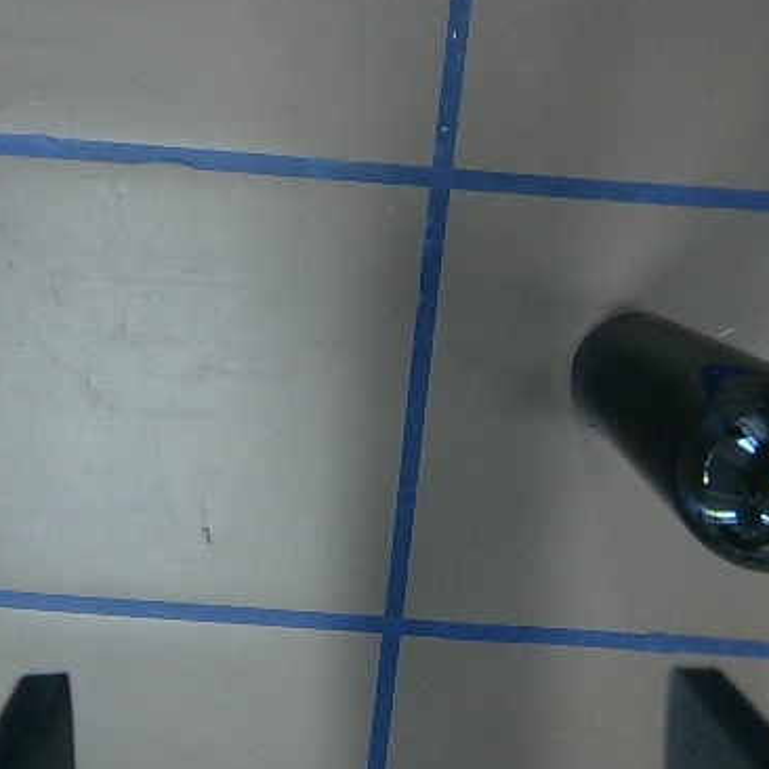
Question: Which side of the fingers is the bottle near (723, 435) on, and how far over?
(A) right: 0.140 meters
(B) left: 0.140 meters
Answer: A

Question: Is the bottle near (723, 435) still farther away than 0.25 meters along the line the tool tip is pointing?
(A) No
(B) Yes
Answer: A

